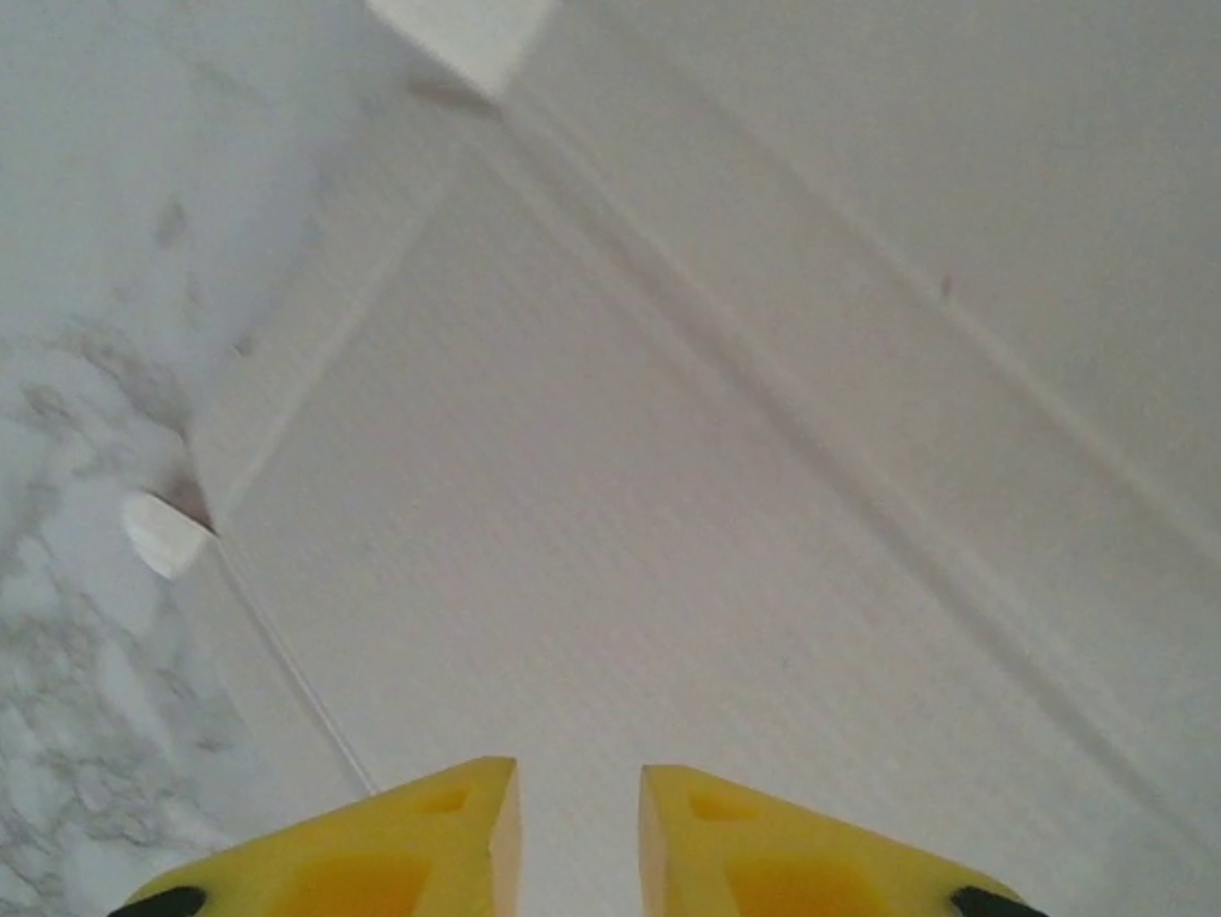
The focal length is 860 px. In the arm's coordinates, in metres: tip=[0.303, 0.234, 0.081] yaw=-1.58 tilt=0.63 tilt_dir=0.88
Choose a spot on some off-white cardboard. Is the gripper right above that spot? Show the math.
Off-white cardboard: at (602, 466)
Going straight down, the gripper lands at: (771, 662)
Gap right in the image ≈ -0.033 m
Gap up in the image ≈ 0.035 m
Image right, in the arm's axes = (cos(yaw), sin(yaw)) = (cos(-1.58), sin(-1.58)) = (-0.009, -1.000)
Image up, in the arm's axes = (-sin(yaw), cos(yaw)) = (1.000, -0.009)
Move = gap right × image right + gap up × image up = -0.033 × (-0.009, -1.000) + 0.035 × (1.000, -0.009) = (0.035, 0.033) m
New position = tip + move = (0.303, 0.234) + (0.035, 0.033) = (0.338, 0.267) m
Distance to move = √(0.035² + 0.033²) = 0.048 m
Lined up (within 0.02 m)? 0.048 ≥ 0.02, so no
